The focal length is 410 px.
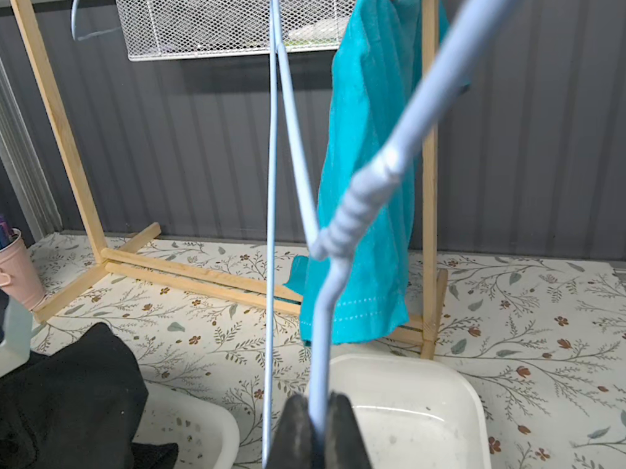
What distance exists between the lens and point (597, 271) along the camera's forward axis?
2.108 feet

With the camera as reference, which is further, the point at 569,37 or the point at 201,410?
the point at 569,37

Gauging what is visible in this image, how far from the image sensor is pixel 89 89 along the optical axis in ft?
2.590

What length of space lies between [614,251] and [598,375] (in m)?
0.274

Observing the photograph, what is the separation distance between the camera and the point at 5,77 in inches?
32.22

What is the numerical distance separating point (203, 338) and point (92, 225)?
298 mm

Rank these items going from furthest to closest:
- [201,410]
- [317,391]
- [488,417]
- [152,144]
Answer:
1. [152,144]
2. [488,417]
3. [201,410]
4. [317,391]

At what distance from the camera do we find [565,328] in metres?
0.562

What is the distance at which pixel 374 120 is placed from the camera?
0.711ft

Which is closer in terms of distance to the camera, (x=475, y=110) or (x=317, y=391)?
(x=317, y=391)

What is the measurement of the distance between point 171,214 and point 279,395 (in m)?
0.497

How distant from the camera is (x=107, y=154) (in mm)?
856

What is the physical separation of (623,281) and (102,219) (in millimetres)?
1004

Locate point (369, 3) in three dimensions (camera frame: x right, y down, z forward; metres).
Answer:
(0.032, -0.124, 0.224)

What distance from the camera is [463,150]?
66.1 centimetres

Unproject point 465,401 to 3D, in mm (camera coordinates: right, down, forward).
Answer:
(144, 145, 407)

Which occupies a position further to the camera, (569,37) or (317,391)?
(569,37)

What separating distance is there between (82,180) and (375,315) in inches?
26.20

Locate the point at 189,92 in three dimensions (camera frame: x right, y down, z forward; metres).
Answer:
(-0.223, -0.242, 0.737)

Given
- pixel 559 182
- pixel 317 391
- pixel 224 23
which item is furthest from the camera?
pixel 559 182

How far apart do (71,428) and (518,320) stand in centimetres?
52.9

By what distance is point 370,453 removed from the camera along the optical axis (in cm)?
43.6

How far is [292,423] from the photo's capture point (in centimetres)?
8.7
